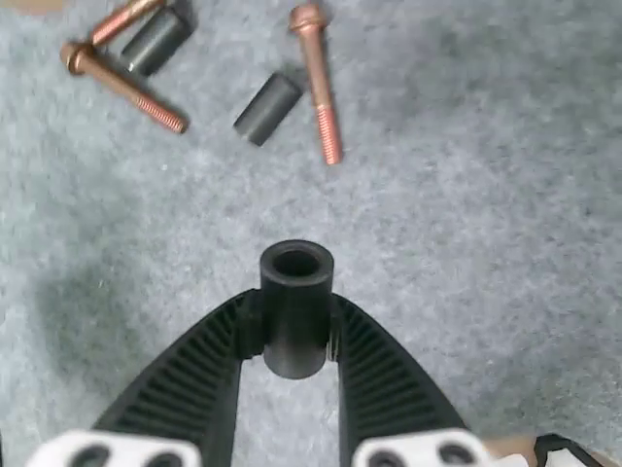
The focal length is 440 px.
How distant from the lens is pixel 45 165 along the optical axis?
0.260 m

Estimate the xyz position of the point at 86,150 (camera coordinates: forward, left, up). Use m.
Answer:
(0.253, 0.135, 0.048)

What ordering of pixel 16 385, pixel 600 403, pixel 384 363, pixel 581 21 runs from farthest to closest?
pixel 16 385 > pixel 600 403 > pixel 581 21 > pixel 384 363

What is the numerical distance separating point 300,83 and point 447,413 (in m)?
0.182

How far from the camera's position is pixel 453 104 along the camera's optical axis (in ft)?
0.696

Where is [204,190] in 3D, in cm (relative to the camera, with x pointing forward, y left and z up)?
(24.4, 6.4, 2.4)

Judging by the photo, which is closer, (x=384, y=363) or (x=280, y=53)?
(x=384, y=363)

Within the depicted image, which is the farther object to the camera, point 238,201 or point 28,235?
point 28,235

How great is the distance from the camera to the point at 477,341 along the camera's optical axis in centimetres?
22.9

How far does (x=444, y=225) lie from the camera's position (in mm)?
223

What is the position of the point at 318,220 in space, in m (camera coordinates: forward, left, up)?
(0.235, 0.001, 0.007)

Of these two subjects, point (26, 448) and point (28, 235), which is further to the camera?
point (26, 448)

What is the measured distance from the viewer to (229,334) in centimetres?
10.8

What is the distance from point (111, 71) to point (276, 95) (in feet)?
0.305

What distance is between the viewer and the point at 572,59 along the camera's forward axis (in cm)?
19.9

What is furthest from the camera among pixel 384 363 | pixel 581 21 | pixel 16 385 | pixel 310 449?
pixel 16 385

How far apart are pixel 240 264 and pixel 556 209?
0.165 m

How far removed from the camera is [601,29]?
0.195 metres

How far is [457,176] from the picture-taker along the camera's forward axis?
0.218 meters

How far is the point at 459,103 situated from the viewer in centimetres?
21.1

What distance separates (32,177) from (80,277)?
6.6 cm

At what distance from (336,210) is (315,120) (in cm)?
4.8

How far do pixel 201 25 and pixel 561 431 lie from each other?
0.281 metres
